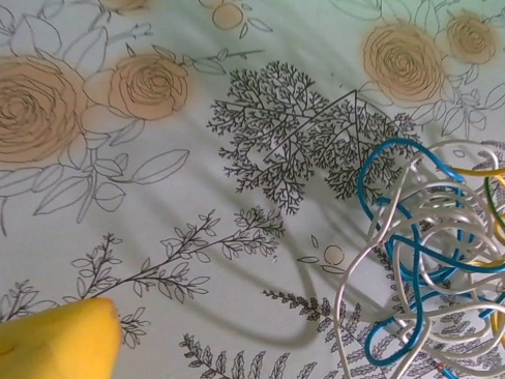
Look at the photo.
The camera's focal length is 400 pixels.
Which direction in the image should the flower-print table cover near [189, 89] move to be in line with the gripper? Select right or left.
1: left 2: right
2
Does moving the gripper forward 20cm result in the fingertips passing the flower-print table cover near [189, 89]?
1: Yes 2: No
1
